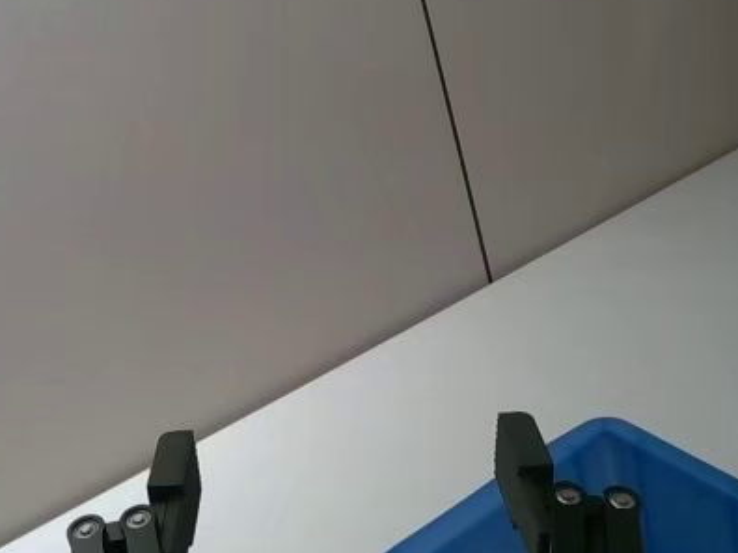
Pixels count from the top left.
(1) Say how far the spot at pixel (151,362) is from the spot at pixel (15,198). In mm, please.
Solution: around 148mm
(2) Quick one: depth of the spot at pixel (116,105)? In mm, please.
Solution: around 462mm
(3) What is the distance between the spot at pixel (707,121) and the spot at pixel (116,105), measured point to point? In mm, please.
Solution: around 597mm
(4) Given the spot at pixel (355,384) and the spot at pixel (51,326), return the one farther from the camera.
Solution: the spot at pixel (355,384)
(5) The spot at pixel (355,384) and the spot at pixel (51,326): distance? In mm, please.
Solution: around 223mm
